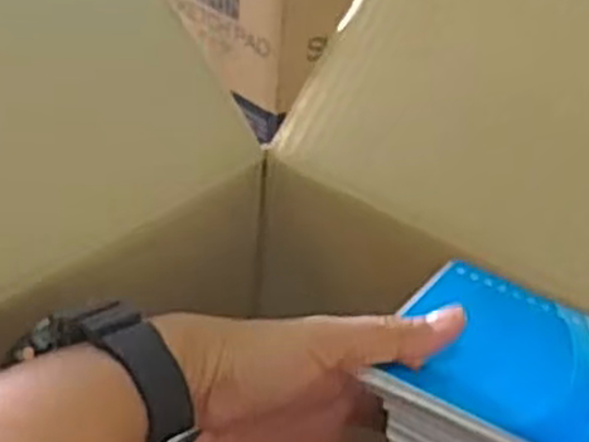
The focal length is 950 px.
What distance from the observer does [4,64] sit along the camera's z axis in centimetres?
43.4

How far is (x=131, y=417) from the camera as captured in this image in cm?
29.4

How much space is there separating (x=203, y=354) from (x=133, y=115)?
177 mm

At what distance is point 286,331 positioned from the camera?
0.337 meters

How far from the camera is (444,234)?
41.8 cm

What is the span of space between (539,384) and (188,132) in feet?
0.710

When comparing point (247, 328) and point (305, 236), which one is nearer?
point (247, 328)

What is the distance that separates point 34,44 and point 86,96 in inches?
1.34

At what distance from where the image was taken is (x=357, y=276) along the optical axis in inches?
18.10

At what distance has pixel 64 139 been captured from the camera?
1.491ft

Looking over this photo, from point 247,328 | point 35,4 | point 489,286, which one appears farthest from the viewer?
point 35,4

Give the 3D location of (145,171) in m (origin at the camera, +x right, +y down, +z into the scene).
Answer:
(-0.074, -0.024, 0.471)

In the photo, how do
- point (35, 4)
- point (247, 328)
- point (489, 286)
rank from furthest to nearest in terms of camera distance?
point (35, 4), point (489, 286), point (247, 328)

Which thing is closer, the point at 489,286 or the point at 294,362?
the point at 294,362

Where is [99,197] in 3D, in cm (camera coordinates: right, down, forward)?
(-9.6, -1.2, 46.4)

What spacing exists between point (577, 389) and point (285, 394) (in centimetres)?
10.7

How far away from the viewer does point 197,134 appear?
0.476 metres

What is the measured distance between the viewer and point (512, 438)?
1.084 ft

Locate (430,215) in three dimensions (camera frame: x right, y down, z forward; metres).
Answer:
(0.060, -0.002, 0.422)

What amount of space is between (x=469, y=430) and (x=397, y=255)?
11.7cm

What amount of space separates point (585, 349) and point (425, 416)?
70 mm

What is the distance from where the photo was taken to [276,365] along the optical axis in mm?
335

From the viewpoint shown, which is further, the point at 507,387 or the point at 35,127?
the point at 35,127
